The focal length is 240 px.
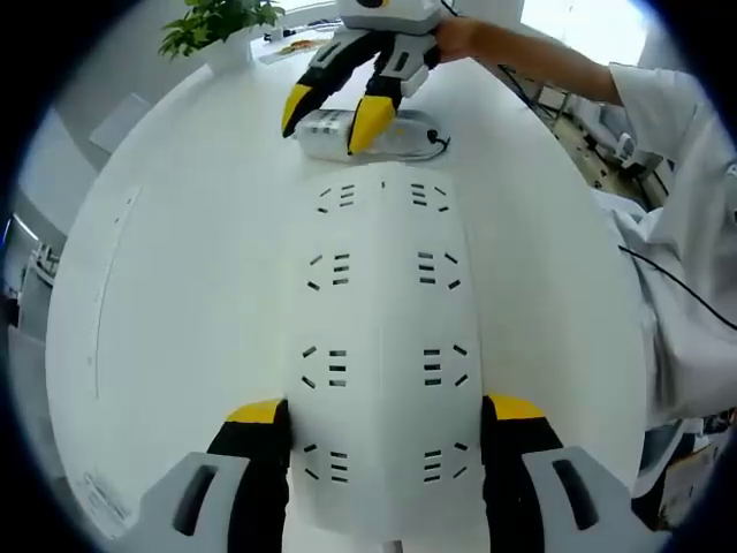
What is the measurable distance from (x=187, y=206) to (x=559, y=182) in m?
0.365

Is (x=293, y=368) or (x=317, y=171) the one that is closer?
(x=293, y=368)

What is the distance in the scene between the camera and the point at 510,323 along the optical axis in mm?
132

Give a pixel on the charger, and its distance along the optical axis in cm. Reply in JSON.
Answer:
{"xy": [346, 129], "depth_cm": 14.4}

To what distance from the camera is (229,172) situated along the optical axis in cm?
18.3

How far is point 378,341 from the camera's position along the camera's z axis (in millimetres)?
97

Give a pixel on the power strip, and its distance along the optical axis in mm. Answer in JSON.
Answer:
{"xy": [382, 346], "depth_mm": 96}

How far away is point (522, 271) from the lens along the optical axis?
0.143 meters

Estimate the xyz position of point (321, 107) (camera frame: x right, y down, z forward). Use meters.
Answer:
(-0.066, -0.205, 0.216)

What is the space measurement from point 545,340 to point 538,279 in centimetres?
4.2

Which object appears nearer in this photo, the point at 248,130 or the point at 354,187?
the point at 354,187

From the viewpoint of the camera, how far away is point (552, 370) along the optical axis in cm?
12.0

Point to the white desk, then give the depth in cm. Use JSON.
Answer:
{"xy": [173, 300], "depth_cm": 14.0}

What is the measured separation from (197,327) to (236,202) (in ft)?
0.345

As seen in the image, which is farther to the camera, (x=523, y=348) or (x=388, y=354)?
(x=523, y=348)

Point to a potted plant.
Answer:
(219, 21)

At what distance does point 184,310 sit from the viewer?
0.137m

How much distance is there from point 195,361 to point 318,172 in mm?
168

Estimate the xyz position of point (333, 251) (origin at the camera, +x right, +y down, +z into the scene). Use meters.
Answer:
(-0.022, -0.017, 0.114)

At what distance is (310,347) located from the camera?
0.334 ft

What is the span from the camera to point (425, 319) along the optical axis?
0.102 meters
